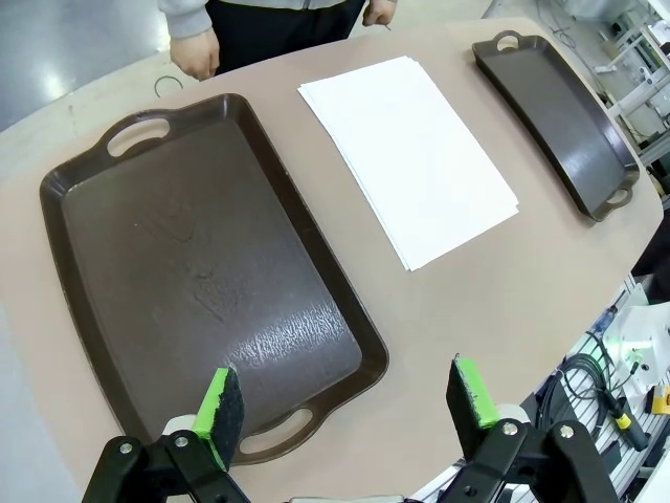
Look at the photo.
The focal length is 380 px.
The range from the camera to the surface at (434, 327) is 17.4 inches.
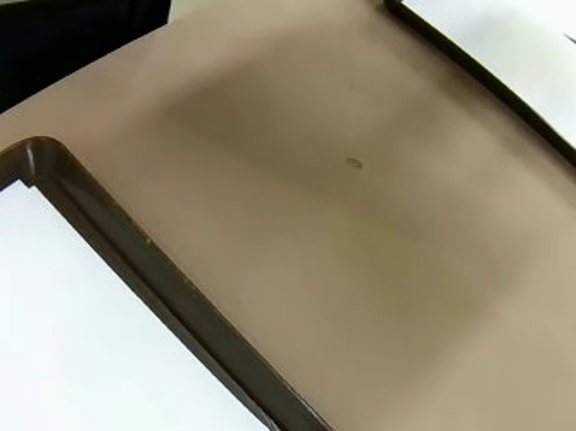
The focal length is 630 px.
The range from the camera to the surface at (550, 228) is 23.8 inches.
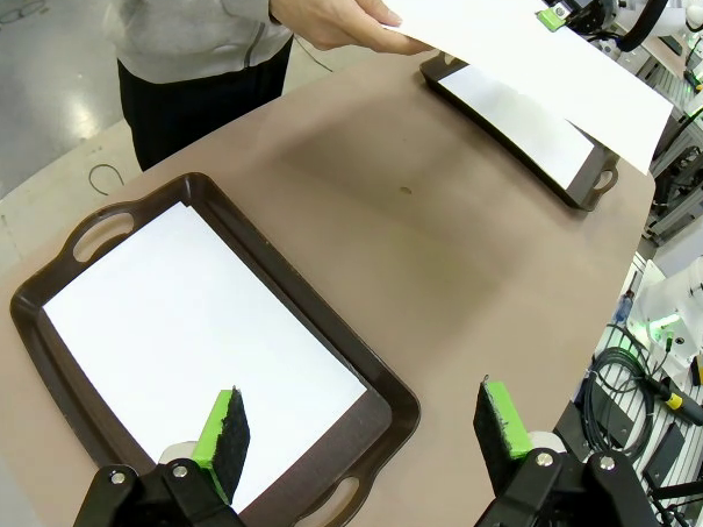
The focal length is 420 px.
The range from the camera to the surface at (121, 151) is 59.1 inches.
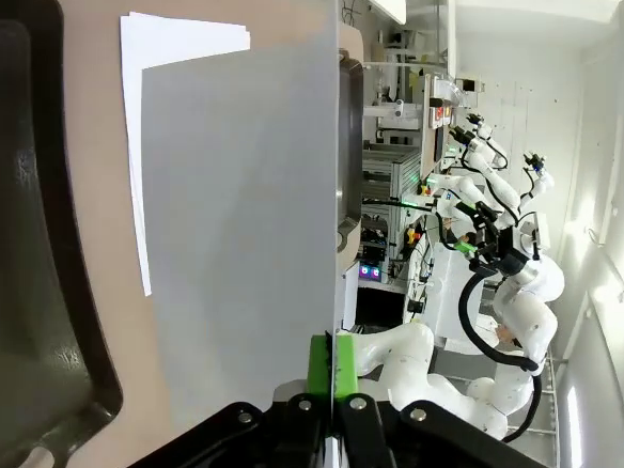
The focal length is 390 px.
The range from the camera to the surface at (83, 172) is 11.8 inches.
